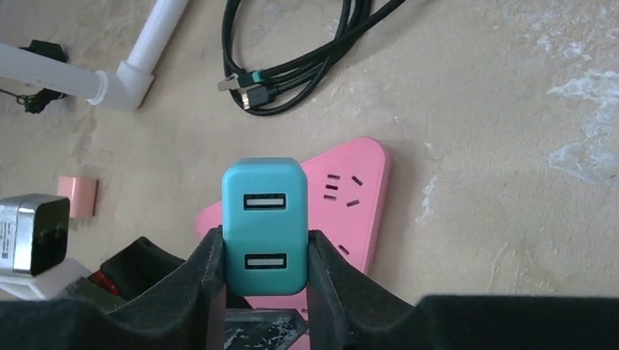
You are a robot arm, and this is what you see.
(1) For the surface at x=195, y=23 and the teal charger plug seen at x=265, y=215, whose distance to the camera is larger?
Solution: the surface at x=195, y=23
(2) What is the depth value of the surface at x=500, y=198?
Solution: approx. 25.1 centimeters
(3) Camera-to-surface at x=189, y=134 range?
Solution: approx. 38.4 centimeters
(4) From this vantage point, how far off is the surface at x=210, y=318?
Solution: approx. 8.6 centimeters
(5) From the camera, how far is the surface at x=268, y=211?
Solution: approx. 12.7 centimeters
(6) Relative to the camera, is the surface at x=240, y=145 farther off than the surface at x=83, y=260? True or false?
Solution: false
